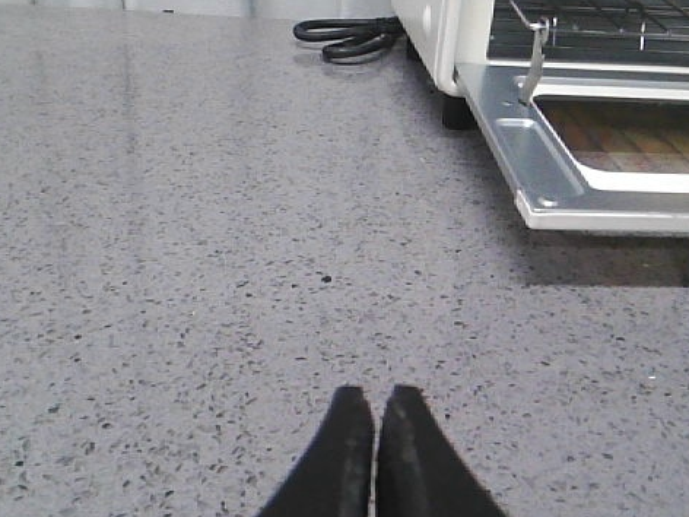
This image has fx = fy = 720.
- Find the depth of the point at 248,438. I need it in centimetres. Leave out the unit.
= 20.4
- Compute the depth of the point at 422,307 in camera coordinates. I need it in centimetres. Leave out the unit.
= 26.0
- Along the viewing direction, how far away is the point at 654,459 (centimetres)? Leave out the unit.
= 20.2
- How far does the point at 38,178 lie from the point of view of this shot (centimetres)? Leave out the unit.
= 33.6
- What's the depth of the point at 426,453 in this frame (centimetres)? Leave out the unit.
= 9.0
